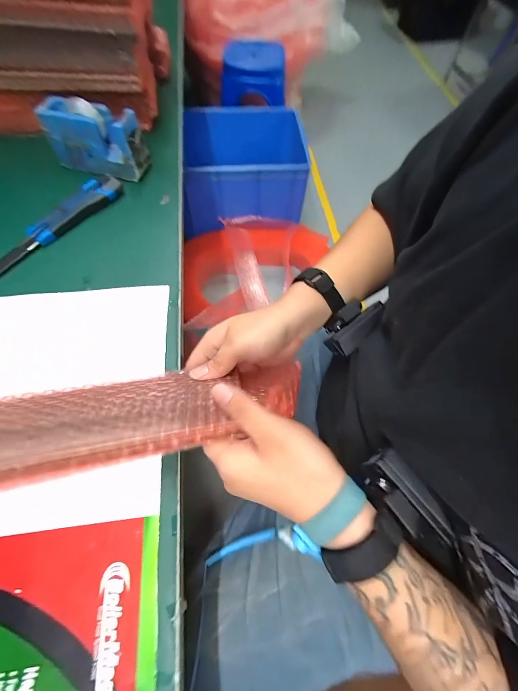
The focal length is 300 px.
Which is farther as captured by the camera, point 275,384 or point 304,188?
point 304,188

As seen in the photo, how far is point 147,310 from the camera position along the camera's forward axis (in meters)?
0.38

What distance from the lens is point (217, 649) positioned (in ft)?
1.14

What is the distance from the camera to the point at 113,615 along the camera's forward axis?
0.23 metres

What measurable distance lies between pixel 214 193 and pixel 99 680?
1.21 m

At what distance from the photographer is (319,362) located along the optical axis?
17.07 inches

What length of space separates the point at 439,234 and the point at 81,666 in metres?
0.40

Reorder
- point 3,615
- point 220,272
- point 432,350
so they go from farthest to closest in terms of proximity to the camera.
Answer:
point 220,272
point 3,615
point 432,350

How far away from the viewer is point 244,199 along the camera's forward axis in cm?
115.5

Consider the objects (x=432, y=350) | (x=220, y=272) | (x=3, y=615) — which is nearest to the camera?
(x=432, y=350)

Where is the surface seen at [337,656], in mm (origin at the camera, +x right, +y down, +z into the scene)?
(87, 346, 337)

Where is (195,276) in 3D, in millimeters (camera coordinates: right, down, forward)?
(-246, -268, 1172)

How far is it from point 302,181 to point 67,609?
4.083 ft

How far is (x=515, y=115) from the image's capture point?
0.597 ft

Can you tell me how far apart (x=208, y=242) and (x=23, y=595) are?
1.20 metres

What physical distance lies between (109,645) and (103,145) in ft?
1.83

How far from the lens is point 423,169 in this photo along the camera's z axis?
30.4 cm

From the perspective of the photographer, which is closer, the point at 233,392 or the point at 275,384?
the point at 233,392

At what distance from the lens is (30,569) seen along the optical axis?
24.4cm

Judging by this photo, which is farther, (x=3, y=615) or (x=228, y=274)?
(x=228, y=274)

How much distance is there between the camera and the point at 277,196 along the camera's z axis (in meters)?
1.16

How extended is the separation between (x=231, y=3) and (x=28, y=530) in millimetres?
1915

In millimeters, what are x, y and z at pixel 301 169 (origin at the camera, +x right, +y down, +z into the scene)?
(156, -642, 1106)
